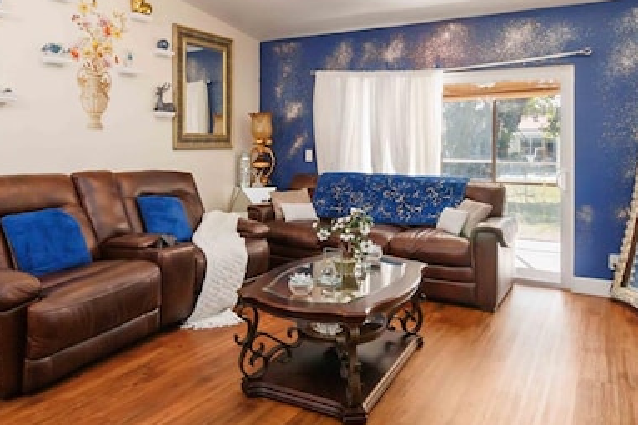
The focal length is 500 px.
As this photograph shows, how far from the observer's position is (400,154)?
511 centimetres

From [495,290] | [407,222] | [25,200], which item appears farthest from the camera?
[407,222]

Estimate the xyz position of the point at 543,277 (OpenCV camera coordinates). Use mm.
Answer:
(1994, 560, 4745)

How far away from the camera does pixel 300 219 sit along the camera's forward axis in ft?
16.1

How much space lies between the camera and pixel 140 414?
236 cm

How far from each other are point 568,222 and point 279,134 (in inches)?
123

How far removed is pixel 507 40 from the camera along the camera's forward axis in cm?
458

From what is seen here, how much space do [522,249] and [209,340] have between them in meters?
3.14

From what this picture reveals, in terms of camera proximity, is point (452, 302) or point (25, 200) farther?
point (452, 302)

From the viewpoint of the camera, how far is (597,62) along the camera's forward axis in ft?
14.0

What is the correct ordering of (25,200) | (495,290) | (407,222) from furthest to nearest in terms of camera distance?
(407,222) → (495,290) → (25,200)

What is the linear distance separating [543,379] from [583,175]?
88.5 inches

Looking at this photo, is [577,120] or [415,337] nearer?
[415,337]

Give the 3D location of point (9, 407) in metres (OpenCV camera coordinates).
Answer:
(-1.46, 0.91, 2.36)

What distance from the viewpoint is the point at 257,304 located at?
2.51 meters

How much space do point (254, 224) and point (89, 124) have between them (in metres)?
1.58

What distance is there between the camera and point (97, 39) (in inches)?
155

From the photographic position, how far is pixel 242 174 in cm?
560

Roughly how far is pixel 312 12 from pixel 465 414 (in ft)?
12.4

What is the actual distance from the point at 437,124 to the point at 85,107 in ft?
10.5

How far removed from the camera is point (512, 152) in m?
4.83

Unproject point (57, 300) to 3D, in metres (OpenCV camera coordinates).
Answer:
(-1.33, 0.44, 2.52)
